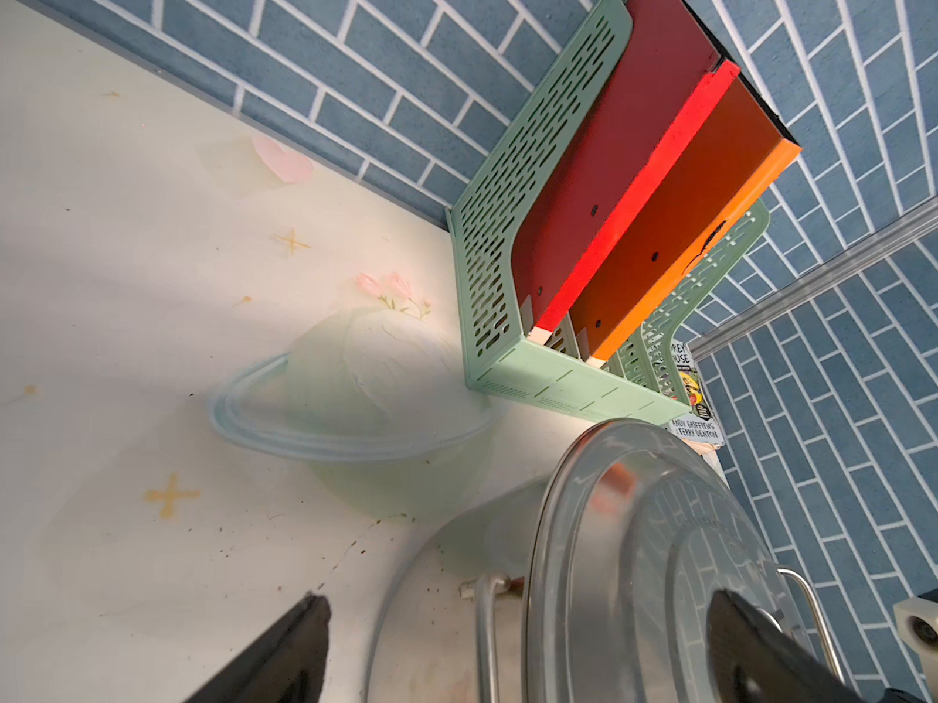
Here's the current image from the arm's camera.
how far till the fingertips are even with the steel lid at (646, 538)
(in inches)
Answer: I'd say 2.8 in.
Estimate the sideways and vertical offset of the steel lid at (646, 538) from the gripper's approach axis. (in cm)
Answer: Go 6.0 cm right and 5.9 cm down.
